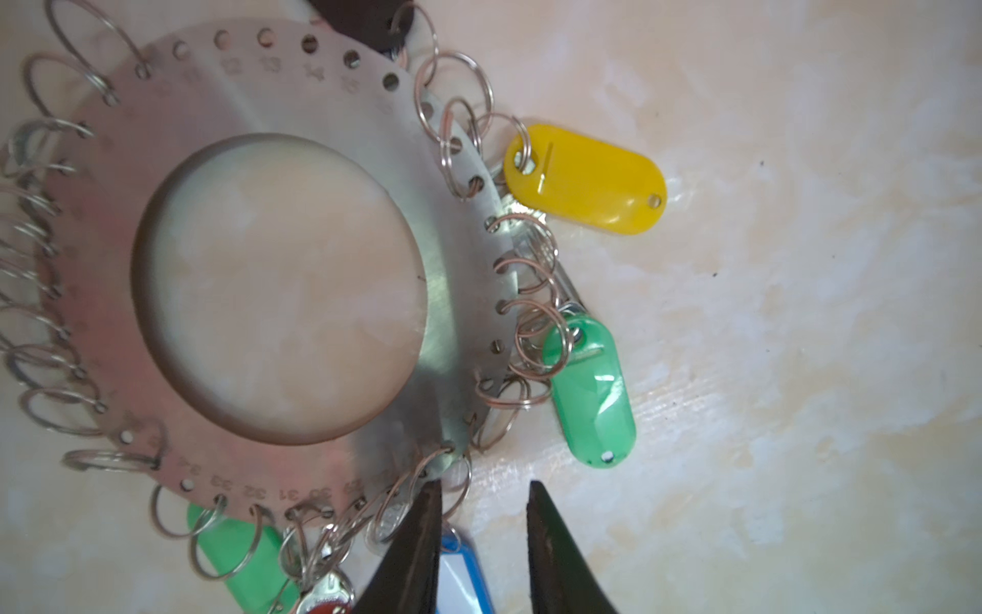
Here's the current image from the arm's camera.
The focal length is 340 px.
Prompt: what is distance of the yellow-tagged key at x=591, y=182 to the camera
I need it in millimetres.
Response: 99 mm

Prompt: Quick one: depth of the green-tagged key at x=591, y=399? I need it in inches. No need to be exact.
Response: 4 in

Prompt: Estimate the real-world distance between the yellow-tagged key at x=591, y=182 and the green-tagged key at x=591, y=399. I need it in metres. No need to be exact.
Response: 0.06 m

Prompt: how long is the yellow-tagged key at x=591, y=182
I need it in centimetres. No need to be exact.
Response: 5 cm

